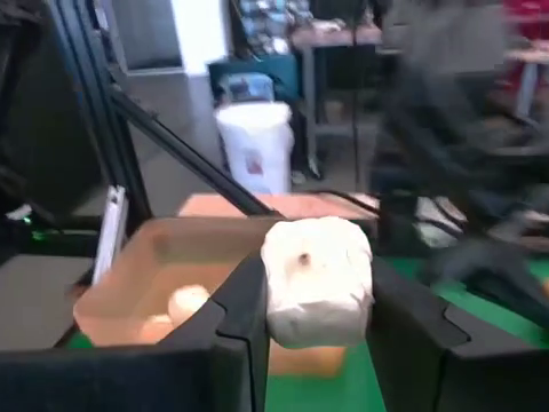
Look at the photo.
- what is distance of the bulb at [316, 280] to the camera
Roughly is fine. Tell me briefly.
- Around 9cm.
- If you measured straight from the tan basket at [146, 291] to the bulb at [316, 280] with a ruler, what would you get? Roughly is fine. Tell me briefly.
- Estimated: 41cm.
- whats closer to the camera the tan basket at [146, 291] or pixel [405, 95]
Tell me briefly.
- Should be pixel [405, 95].
- i need the depth for pixel [546, 79]
Roughly is fine. Tell me briefly.
- 283cm from the camera.
- Tell me the distance from the camera to pixel [289, 159]. Roughly is fine. Tell me briefly.
- 251cm, roughly.
- How far into the scene is pixel [471, 107], counting from the camera? Roughly is fine. Tell me briefly.
- Looks like 24cm.
- Which has the larger depth value, pixel [318, 56] or pixel [460, 89]? Tell me briefly.
- I think pixel [318, 56].
- I'd like to know the distance between pixel [318, 56] and pixel [446, 101]. Roughly is fine. Tell me briefly.
- My estimate is 250cm.
